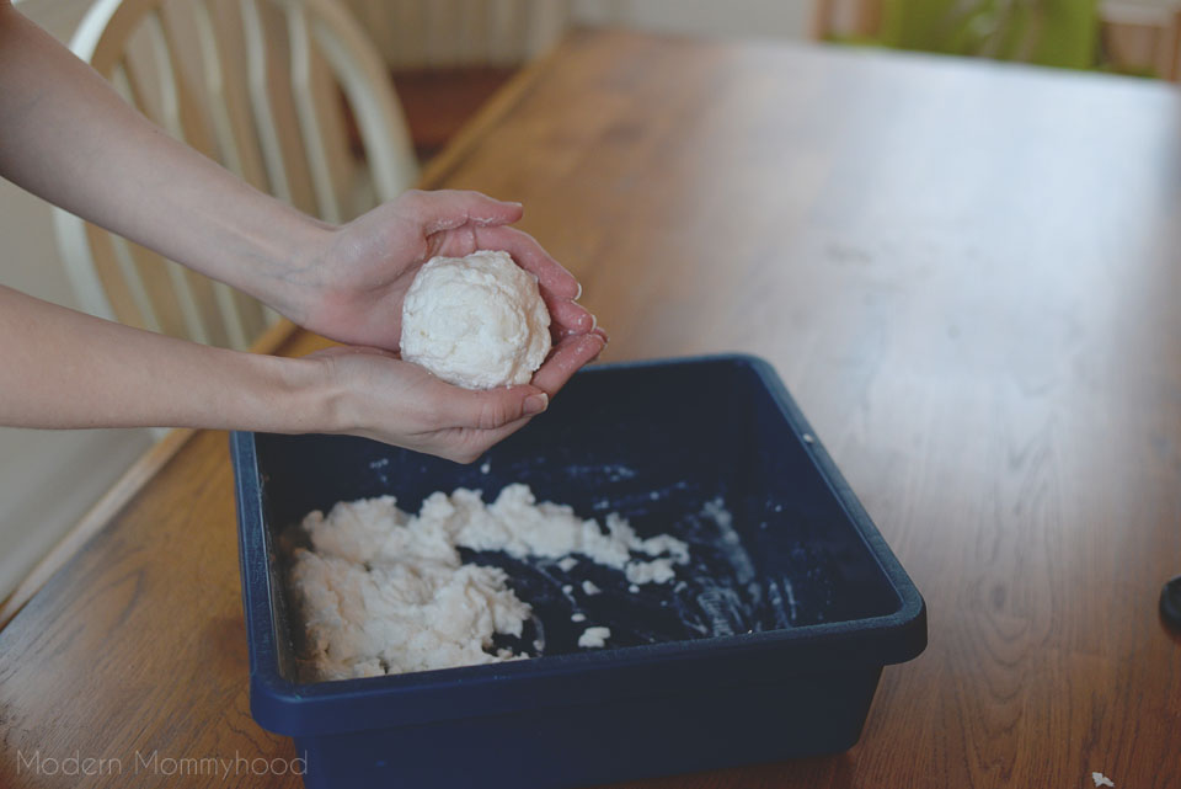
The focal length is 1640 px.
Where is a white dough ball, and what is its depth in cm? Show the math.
Pixel: (476, 321)
Edges: (404, 300), (549, 342)
Size in pixels = √((549 - 404)² + (342 - 300)²) = 151 px
Real size ≈ 8.3 cm
Distance from the camera = focal length × real size / size in pixels = 1640 × 8.3 / 151 = 90.1 cm
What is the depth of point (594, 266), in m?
1.228
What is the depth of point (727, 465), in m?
0.968
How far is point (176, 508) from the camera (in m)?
0.955
